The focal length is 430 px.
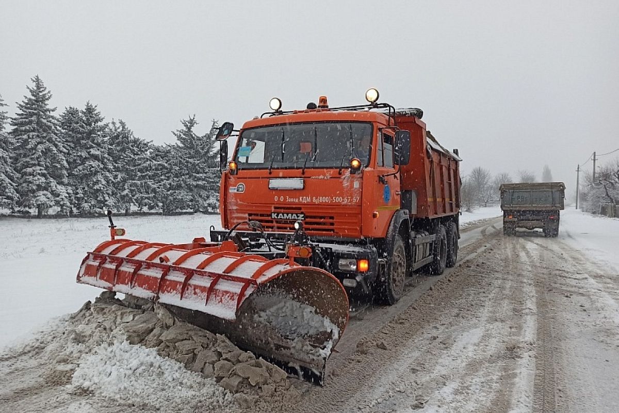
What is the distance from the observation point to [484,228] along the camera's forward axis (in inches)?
996

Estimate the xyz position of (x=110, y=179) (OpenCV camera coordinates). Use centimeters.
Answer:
(-1476, -201, 3209)

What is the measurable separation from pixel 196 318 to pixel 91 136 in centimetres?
3250

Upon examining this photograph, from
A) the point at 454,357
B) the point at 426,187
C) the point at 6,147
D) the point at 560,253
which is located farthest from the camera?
the point at 6,147

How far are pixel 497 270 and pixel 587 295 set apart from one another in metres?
2.65

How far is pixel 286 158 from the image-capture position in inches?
232

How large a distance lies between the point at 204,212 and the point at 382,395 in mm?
36641

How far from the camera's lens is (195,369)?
3.37 meters

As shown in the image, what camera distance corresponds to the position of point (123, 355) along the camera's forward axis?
354cm

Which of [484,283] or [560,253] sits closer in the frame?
[484,283]

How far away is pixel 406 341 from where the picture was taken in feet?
15.9

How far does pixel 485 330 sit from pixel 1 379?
4997 mm

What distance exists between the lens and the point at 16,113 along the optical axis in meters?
28.6

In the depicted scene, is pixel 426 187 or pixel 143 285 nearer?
pixel 143 285

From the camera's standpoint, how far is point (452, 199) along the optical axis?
10.8 meters

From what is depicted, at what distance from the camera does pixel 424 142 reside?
7.51 m

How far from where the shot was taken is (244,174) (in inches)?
239

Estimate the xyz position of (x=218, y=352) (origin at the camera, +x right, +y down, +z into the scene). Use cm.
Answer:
(-73, 117, 345)

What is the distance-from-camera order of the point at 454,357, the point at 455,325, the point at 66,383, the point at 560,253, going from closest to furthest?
the point at 66,383
the point at 454,357
the point at 455,325
the point at 560,253

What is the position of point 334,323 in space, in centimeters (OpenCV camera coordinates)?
(21, 102, 378)

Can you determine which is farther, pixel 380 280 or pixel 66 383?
pixel 380 280

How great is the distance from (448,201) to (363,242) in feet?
17.6

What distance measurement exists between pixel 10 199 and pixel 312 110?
27.2m
